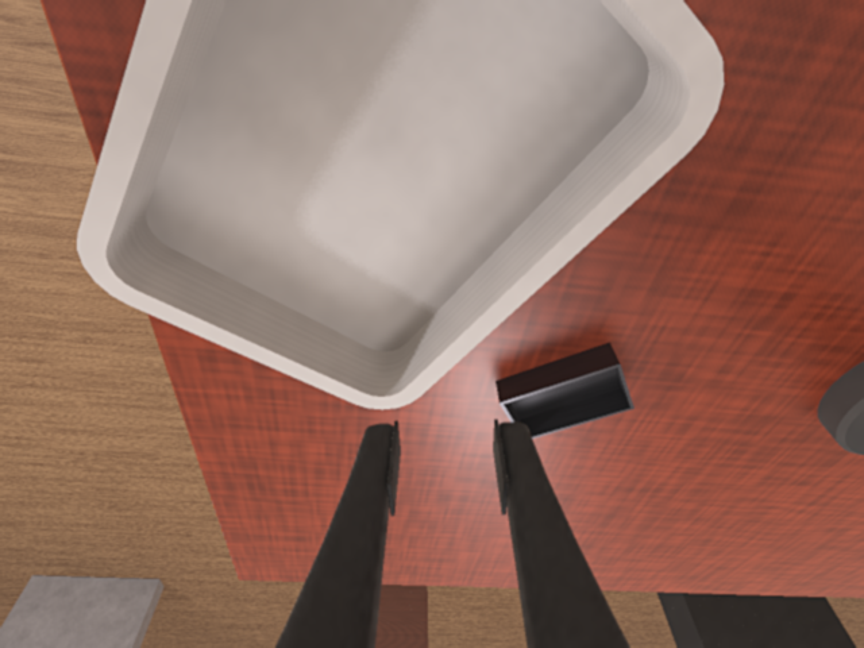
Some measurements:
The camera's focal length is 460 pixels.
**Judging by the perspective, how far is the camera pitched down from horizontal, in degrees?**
~50°

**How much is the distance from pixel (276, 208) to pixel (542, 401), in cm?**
~18.2 cm

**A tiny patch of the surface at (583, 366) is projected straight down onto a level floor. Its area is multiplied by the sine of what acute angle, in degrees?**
~0°

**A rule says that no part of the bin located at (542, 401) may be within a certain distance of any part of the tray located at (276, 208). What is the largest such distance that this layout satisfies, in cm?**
~5.4 cm

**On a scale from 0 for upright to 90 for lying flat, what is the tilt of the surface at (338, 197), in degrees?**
~90°

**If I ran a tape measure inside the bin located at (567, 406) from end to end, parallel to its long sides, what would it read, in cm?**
~6.3 cm

